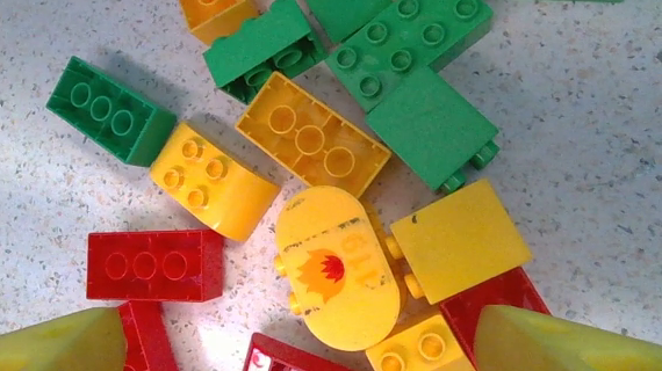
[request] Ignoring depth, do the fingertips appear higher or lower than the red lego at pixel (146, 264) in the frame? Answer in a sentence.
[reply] The fingertips are lower in the frame.
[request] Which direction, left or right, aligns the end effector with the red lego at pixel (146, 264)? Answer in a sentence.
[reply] In the photo, the red lego at pixel (146, 264) is found to the left of the gripper.
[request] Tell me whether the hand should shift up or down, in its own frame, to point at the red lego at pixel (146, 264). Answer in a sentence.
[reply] In the gripper's frame, the vertical direction toward the red lego at pixel (146, 264) is down.
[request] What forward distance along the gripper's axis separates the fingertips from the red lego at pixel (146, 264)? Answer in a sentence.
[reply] Measured along the approach axis, the fingertips are short of the red lego at pixel (146, 264) by 10.0 cm.
